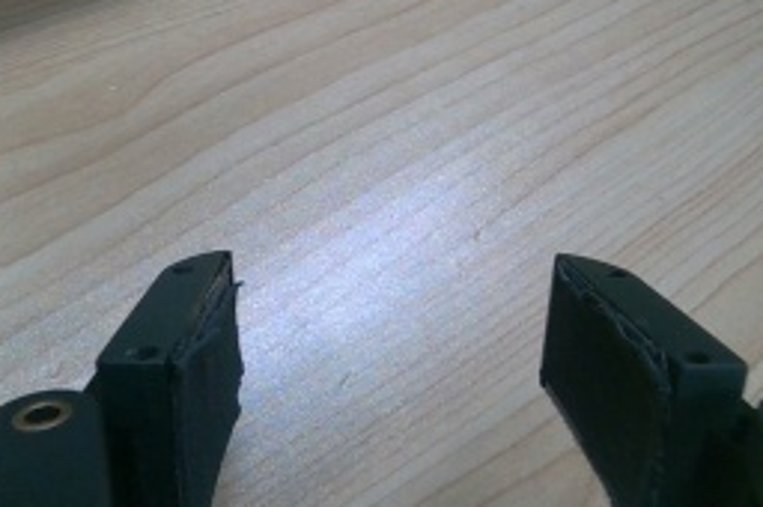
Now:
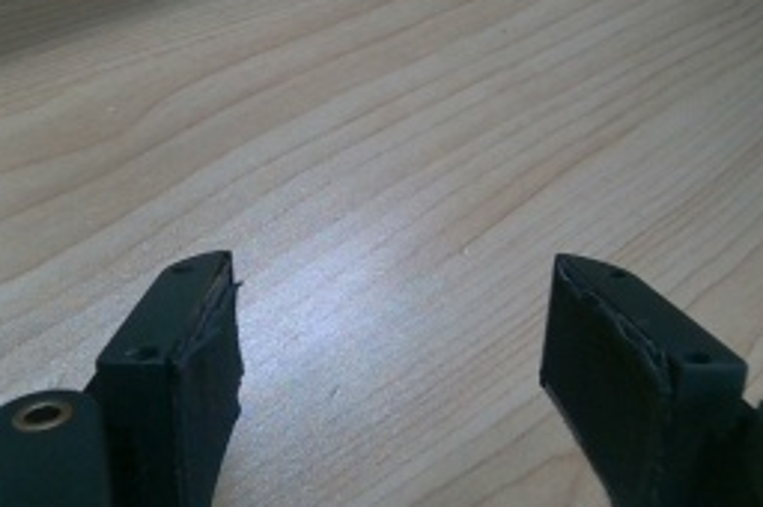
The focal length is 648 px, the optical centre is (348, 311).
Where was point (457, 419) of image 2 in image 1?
[471, 410]
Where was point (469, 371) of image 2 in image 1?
[484, 360]
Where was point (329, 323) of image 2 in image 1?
[338, 310]
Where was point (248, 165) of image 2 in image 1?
[255, 146]
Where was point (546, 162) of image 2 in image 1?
[565, 143]
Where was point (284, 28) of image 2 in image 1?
[293, 3]
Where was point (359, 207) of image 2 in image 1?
[370, 189]
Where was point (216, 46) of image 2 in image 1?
[222, 22]
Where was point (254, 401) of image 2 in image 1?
[260, 391]
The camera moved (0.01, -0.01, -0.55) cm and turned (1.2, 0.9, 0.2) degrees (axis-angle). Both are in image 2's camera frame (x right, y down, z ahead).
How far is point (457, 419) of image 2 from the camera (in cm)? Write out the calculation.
Same point in image 1: (471, 410)
Lens distortion: small
Without the rotation = (471, 410) rotated by (-1.2, -0.9, -0.2) degrees = (461, 423)
Parallax in x = 461 - 457 = 4 px, too small to triangulate
Estimated depth: about 14.0 cm
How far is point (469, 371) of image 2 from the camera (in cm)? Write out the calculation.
Same point in image 1: (484, 360)
Lens distortion: small
Without the rotation = (484, 360) rotated by (-1.2, -0.9, -0.2) degrees = (474, 373)
Parallax in x = 474 - 469 = 5 px, too small to triangulate
Estimated depth: about 14.6 cm
